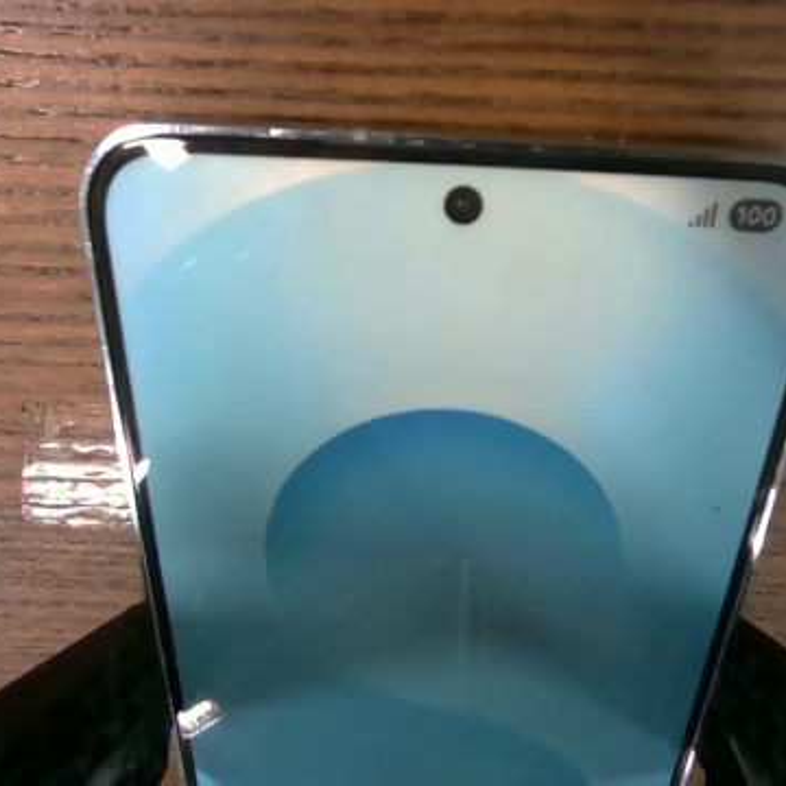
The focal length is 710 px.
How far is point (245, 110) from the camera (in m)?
0.069
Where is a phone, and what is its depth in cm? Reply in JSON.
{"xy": [463, 341], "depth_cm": 7.1}
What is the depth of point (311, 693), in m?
0.090
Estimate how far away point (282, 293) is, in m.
0.068
